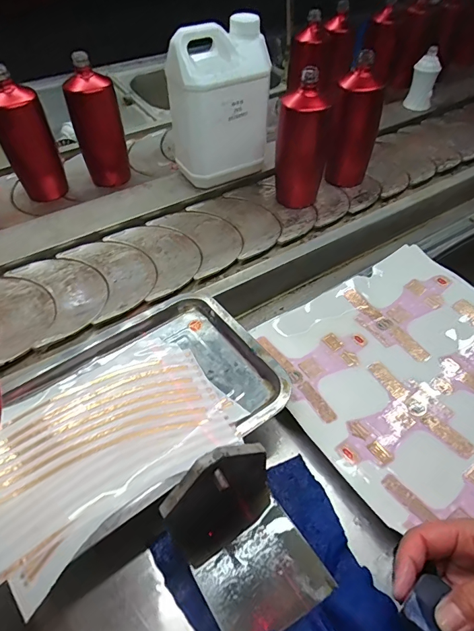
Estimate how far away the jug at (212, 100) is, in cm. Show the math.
Edge pixels: (210, 22), (227, 183)
Real size ≈ 26.4 cm
Size in pixels = √((227 − 210)² + (183 − 22)²) = 162 px
Focal length ≈ 410 px
Distance = focal length × real size / size in pixels = 410 × 26.4 / 162 = 66.8 cm
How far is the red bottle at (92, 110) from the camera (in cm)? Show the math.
Edge pixels: (78, 50), (115, 187)
Real size ≈ 24.8 cm
Size in pixels = √((115 − 78)² + (187 − 50)²) = 142 px
Distance = focal length × real size / size in pixels = 410 × 24.8 / 142 = 71.6 cm
